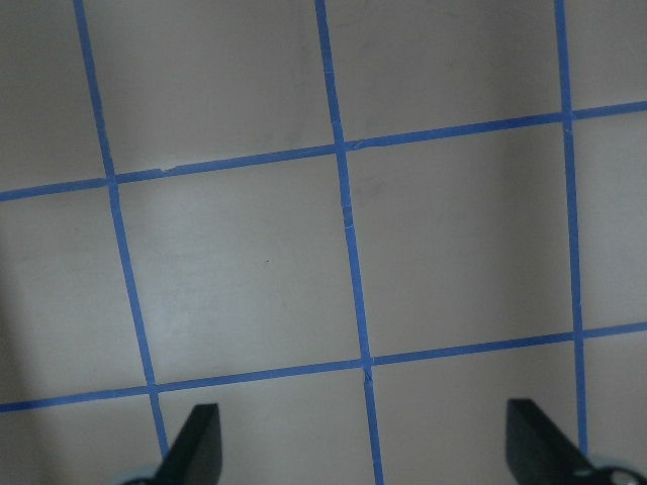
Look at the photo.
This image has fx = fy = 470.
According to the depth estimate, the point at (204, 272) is 51.7 centimeters from the camera.
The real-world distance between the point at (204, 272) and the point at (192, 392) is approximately 14.2 centimeters.
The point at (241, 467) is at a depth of 55.2 centimeters.
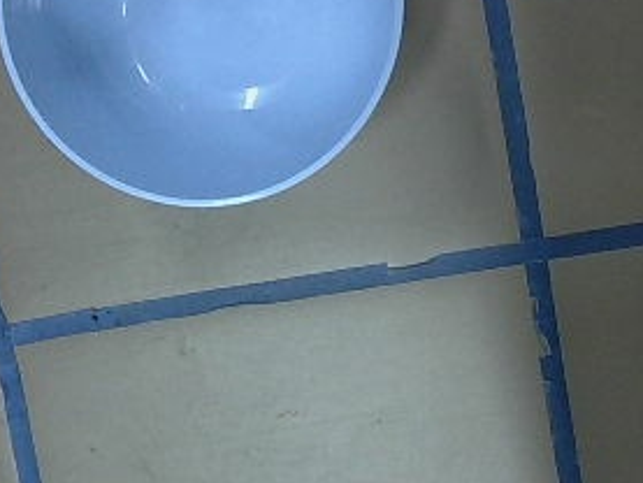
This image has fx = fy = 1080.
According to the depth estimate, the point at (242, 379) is 48.5 centimeters from the camera.
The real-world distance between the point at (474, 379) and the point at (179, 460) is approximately 13.7 centimeters.
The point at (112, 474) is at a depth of 49.8 centimeters.
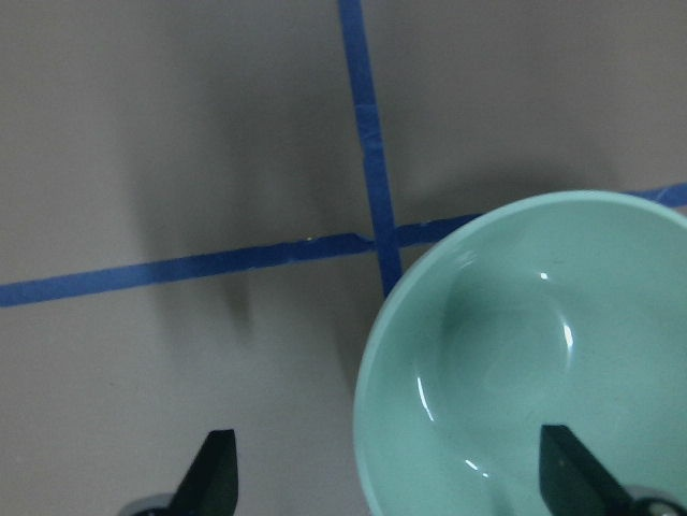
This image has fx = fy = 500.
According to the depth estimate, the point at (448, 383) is 19.4 centimeters from the camera.
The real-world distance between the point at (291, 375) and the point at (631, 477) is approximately 13.6 centimeters.
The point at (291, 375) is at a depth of 19.2 centimeters.
